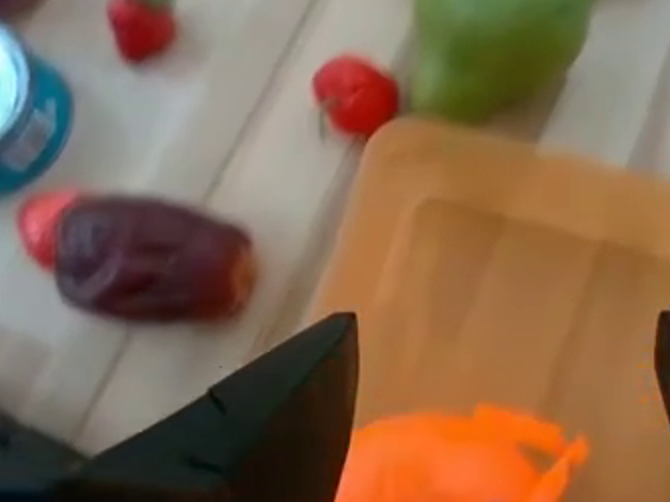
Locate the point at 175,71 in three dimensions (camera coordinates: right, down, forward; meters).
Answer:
(-0.083, -0.096, 0.359)

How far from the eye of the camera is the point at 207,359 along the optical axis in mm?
320

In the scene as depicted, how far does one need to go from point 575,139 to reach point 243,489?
28.3 cm

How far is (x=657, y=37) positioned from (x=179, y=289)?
26.1cm

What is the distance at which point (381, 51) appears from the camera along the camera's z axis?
0.34m

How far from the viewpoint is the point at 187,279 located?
0.28 m

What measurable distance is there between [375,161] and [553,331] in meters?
0.11

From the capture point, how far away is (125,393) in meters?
0.32

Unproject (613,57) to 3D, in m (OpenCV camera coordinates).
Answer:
(0.142, -0.100, 0.310)

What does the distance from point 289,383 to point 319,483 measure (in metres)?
0.02

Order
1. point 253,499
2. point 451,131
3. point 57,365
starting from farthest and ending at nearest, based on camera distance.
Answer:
point 57,365 → point 451,131 → point 253,499

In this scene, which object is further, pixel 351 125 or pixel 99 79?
pixel 99 79

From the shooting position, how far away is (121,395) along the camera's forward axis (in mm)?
324

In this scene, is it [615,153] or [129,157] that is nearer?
[615,153]

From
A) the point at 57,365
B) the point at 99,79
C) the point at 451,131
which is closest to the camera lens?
the point at 451,131

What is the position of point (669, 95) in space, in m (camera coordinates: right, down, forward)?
(0.167, -0.078, 0.299)

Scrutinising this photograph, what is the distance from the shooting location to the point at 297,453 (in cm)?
7.9

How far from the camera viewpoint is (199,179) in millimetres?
342

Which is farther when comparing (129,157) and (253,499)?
(129,157)

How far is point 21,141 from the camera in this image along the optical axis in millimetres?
341

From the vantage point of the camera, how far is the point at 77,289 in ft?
0.93

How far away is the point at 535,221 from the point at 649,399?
0.311 ft

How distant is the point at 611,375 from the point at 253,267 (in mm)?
171
